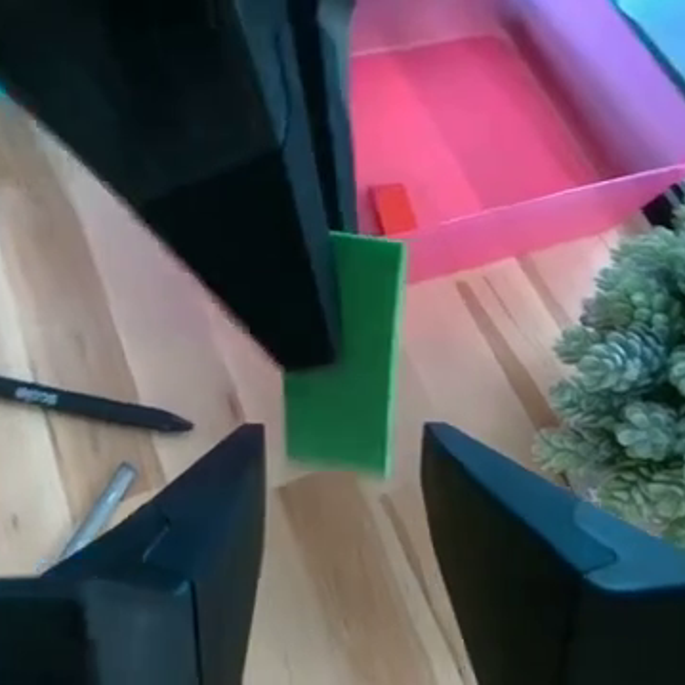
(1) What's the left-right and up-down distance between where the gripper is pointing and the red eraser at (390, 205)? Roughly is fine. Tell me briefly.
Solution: Needs 4 centimetres right and 1 centimetre up to point at the red eraser at (390, 205).
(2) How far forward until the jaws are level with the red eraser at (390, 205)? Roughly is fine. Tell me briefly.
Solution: About 26 centimetres, forward only.
